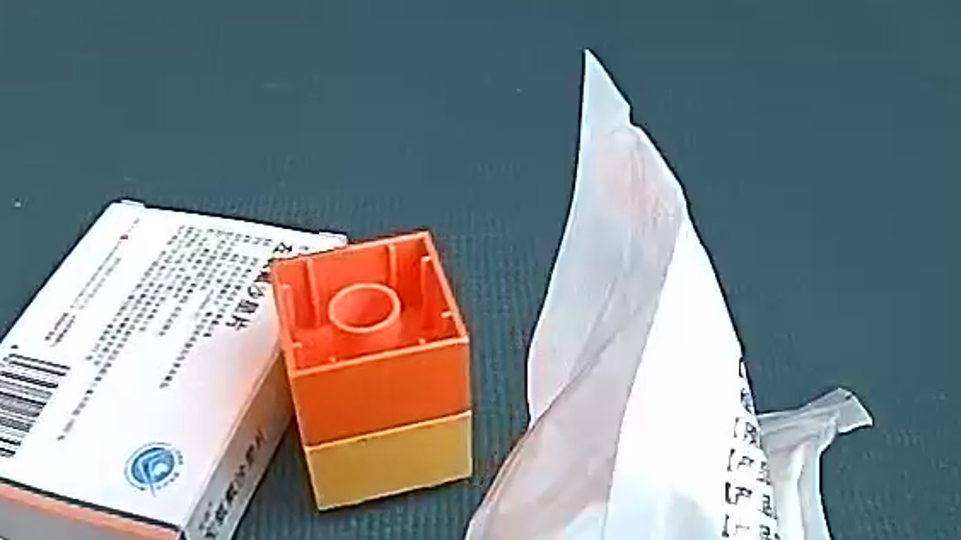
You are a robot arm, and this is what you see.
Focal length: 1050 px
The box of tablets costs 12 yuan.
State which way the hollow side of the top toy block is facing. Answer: Facing up
Tell me the actual length of the orange-on-yellow brick at (374, 364). Answer: ~4.9 centimetres
Is the orange-on-yellow brick at (374, 364) more than 5 centimetres in width? Yes or no? Answer: No
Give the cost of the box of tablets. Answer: 12 yuan
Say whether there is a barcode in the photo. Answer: Yes, there is a barcode on the white box.
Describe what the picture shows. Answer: A white printed box, an orange block stacked with a yellow one, and a crumpled white plastic wrapper lie on a dark blue-green surface.
